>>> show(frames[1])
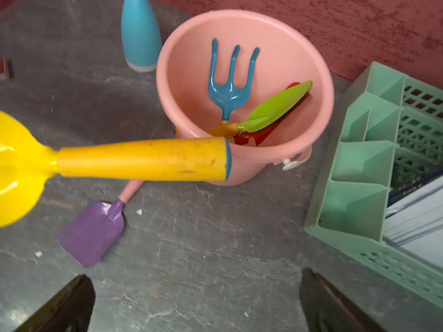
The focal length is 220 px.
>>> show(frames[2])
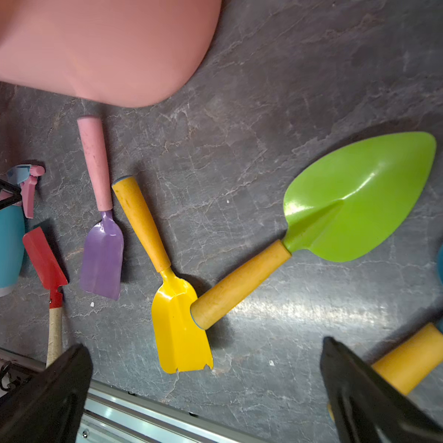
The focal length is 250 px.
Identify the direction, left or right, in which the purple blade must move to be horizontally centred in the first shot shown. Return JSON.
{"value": "right"}
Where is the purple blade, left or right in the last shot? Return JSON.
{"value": "left"}
